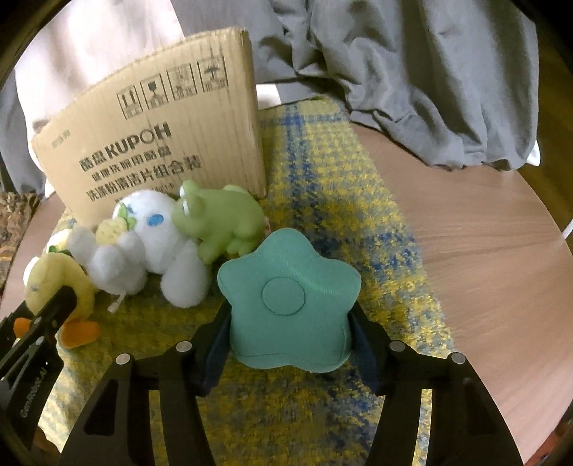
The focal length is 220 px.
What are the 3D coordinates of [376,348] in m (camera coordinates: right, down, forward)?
(0.032, 0.038, 0.071)

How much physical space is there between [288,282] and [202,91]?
13.3 centimetres

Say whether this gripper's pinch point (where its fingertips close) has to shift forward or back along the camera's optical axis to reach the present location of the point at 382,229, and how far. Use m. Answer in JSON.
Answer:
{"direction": "forward", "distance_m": 0.045}

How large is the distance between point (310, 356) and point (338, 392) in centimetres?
4.5

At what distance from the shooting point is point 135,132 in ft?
0.395

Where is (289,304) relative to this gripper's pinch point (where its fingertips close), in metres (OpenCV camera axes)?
(-0.001, -0.010, -0.030)

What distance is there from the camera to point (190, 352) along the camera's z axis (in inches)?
2.68

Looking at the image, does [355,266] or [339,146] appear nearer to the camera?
[355,266]

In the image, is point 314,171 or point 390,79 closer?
point 314,171

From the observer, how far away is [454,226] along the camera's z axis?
182 mm

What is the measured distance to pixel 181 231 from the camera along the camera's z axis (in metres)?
0.126

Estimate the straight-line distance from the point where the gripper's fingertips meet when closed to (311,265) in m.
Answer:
0.034

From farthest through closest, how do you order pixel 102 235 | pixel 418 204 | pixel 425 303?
pixel 418 204 → pixel 425 303 → pixel 102 235

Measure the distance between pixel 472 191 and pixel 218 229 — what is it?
0.312 meters

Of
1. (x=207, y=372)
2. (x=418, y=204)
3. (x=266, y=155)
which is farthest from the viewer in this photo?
(x=266, y=155)

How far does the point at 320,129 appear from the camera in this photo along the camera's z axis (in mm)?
293

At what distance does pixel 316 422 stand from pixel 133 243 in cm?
15.5

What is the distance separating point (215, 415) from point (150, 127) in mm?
200

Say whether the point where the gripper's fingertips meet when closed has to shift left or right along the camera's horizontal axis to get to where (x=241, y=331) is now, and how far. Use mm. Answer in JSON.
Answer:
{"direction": "left", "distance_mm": 23}

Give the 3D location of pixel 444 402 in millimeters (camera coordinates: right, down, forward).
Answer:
(51, 52, 45)

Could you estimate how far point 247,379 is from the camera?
0.113 m

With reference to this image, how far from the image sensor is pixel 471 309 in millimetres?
129

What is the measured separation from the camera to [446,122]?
0.225m

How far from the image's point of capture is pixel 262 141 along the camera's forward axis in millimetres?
279

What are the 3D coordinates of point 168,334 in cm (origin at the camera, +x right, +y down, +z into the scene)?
(-8.6, 6.2, 13.0)

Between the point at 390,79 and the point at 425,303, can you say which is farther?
the point at 390,79
